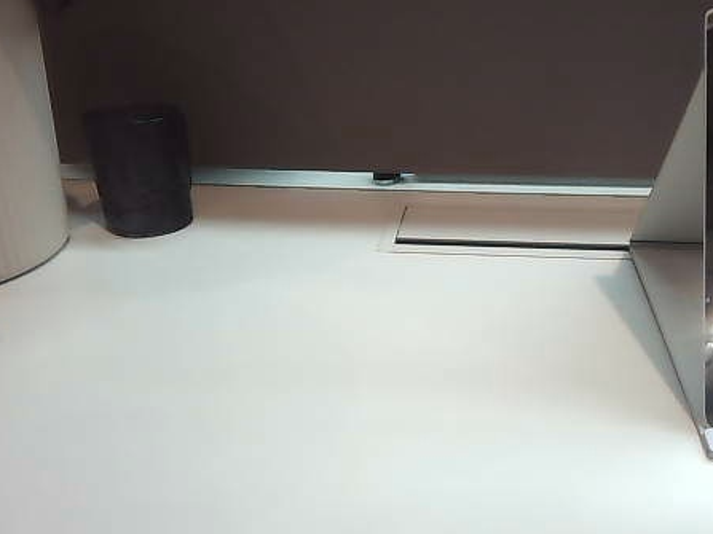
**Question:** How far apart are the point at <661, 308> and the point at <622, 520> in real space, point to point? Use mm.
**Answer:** about 210mm

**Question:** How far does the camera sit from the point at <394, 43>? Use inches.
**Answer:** about 26.2in

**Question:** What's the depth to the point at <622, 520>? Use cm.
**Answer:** about 30.6cm

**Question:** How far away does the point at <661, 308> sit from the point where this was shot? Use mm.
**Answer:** about 475mm

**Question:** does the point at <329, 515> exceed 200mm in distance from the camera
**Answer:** yes

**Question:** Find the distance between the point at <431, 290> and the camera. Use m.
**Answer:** about 0.529m

